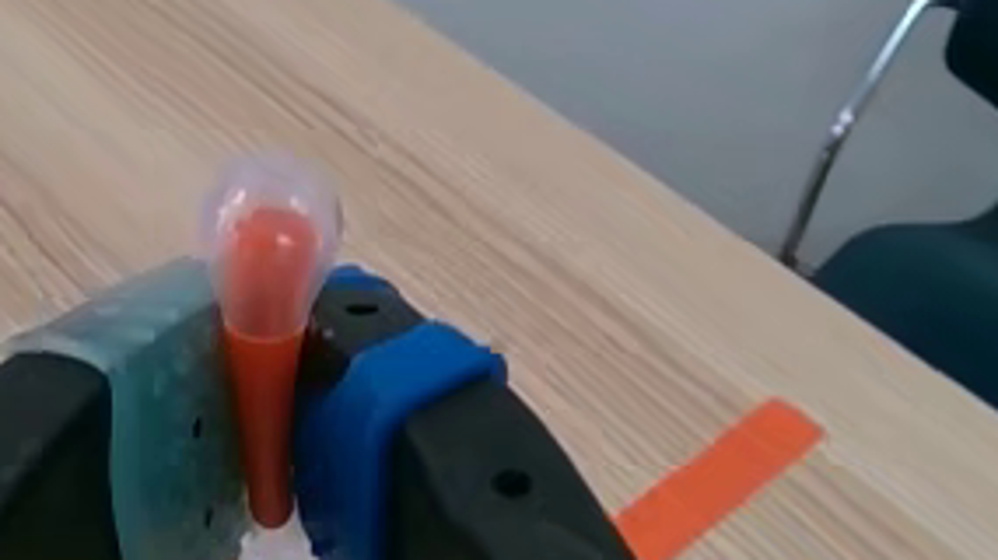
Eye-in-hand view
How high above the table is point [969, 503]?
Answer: ~0 millimetres
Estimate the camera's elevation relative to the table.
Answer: ~278 millimetres
